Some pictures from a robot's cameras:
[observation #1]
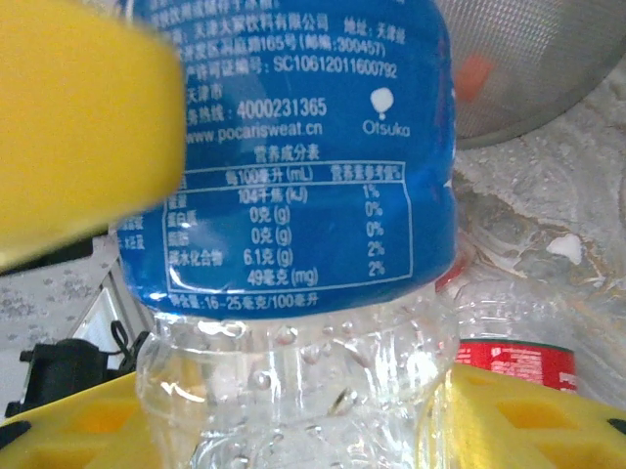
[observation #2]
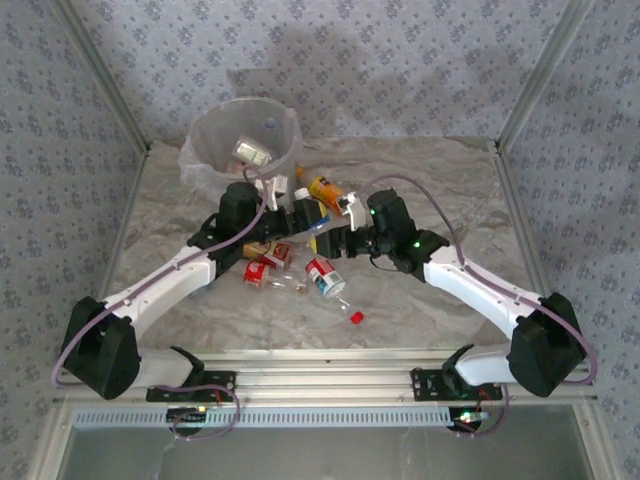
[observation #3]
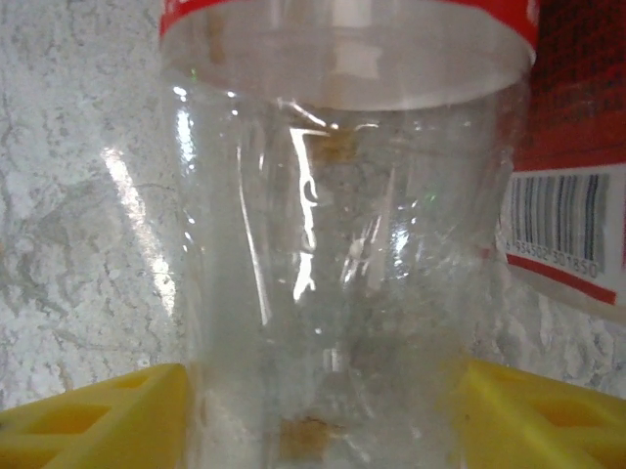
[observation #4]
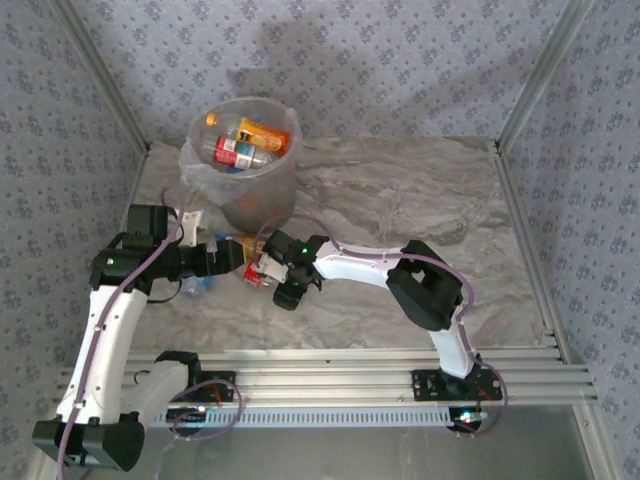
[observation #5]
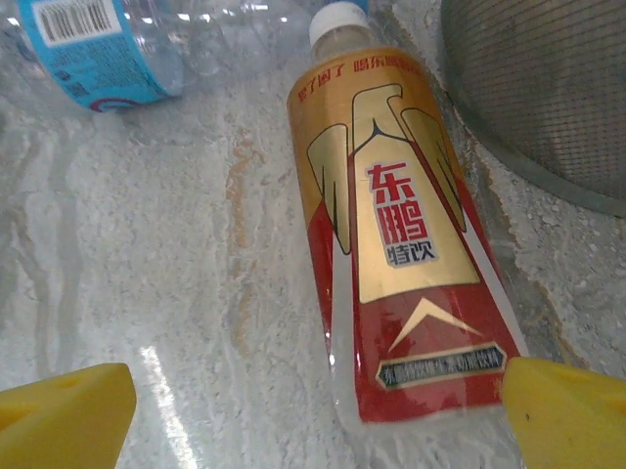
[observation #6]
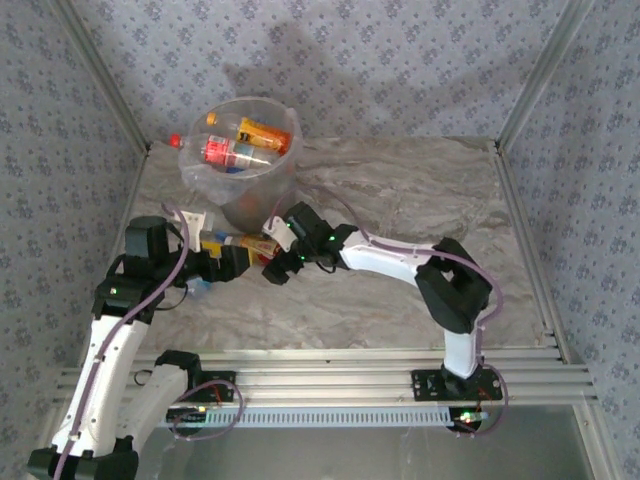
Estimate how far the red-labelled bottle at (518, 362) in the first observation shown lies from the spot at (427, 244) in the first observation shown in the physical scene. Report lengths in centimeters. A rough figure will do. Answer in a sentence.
The distance from the spot at (427, 244) in the first observation shown to the red-labelled bottle at (518, 362) in the first observation shown is 16 cm.
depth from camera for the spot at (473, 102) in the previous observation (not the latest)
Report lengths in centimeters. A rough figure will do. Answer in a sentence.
The distance from the camera to the spot at (473, 102) in the previous observation (not the latest) is 19 cm.
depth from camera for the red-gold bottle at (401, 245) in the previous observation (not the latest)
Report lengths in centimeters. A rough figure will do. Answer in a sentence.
The camera sees the red-gold bottle at (401, 245) in the previous observation (not the latest) at a depth of 12 cm.
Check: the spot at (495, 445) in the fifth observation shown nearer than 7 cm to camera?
no
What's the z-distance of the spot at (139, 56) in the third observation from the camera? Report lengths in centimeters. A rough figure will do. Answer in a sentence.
Along the camera's viewing axis, the spot at (139, 56) in the third observation is 10 cm out.
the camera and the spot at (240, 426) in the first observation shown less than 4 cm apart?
no
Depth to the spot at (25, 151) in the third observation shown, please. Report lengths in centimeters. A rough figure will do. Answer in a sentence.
Relative to the camera, the spot at (25, 151) in the third observation shown sits at a depth of 10 cm.
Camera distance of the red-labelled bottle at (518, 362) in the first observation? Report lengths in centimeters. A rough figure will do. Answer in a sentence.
The red-labelled bottle at (518, 362) in the first observation lies at roughly 19 cm from the camera.
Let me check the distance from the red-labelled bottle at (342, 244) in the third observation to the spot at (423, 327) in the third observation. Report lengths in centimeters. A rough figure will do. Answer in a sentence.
The actual distance between the red-labelled bottle at (342, 244) in the third observation and the spot at (423, 327) in the third observation is close to 3 cm.
